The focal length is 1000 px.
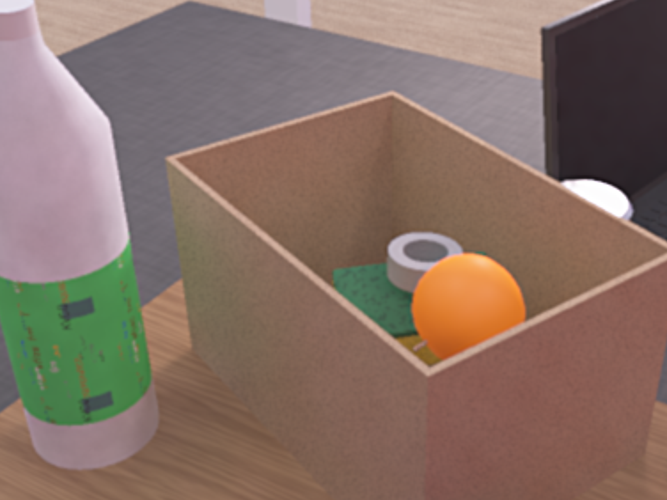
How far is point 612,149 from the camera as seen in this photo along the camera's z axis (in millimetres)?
913

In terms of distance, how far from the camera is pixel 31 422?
70.1cm

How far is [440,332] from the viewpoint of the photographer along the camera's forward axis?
0.604m

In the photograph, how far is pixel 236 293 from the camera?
2.272 ft

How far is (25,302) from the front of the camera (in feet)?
2.066

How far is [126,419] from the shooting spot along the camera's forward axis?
27.40 inches

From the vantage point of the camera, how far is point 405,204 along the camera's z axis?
844mm

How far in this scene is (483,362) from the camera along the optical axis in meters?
0.531

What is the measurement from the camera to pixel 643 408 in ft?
2.159
